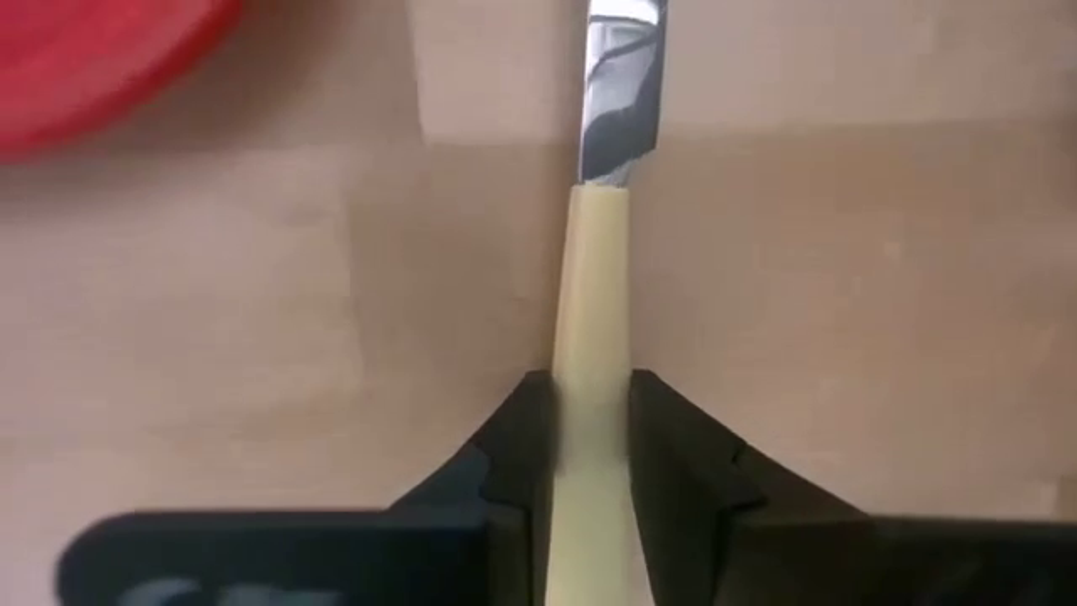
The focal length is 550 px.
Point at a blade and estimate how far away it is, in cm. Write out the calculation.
Pixel: (636, 61)
Opposite edges: (585, 89), (660, 94)
Apparent size = √((660 - 585)² + (94 - 89)²) = 75 px
Actual size ≈ 1.5 cm
Depth = focal length × actual size / apparent size = 550 × 1.5 / 75 = 11.0 cm
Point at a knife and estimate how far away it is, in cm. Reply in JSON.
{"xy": [593, 536], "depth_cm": 11.2}
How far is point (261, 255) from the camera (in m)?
0.101
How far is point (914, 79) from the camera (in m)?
0.122
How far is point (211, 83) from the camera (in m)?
0.094
